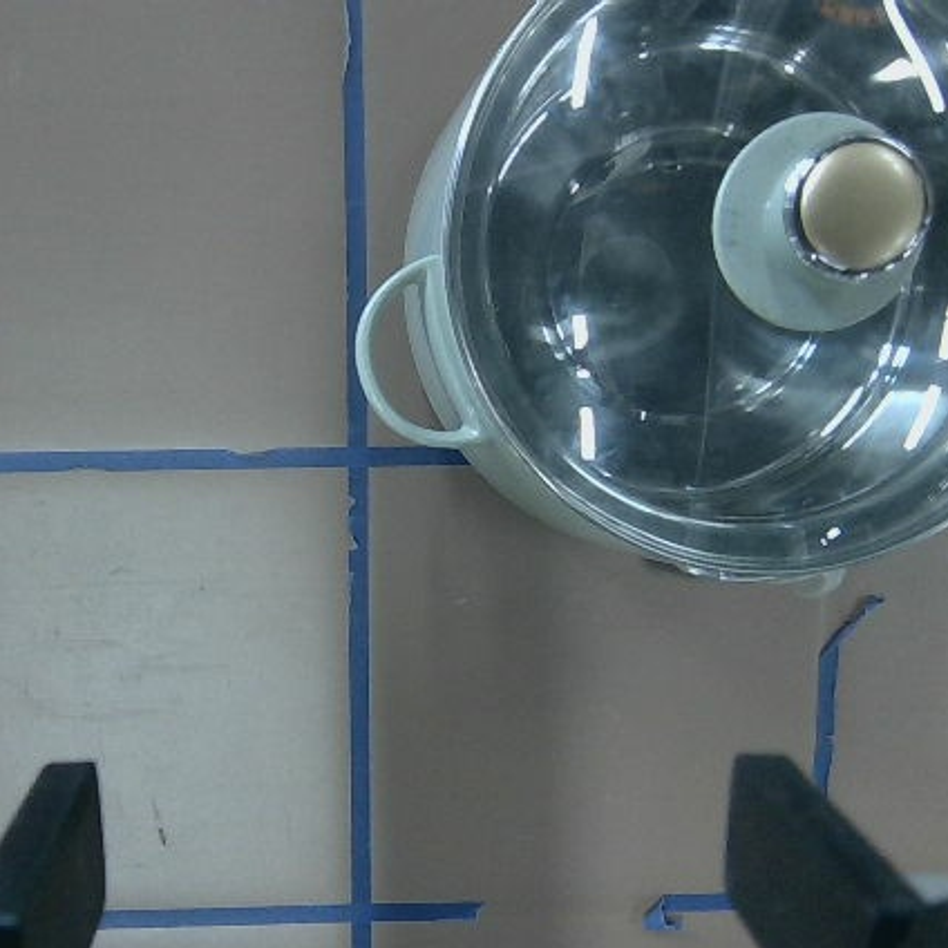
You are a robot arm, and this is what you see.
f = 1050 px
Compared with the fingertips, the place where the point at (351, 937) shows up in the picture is lower.
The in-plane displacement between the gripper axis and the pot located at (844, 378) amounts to 19.8 centimetres right and 4.3 centimetres up.
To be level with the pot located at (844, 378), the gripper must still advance 30.8 centimetres.
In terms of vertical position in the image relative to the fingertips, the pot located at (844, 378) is further up.
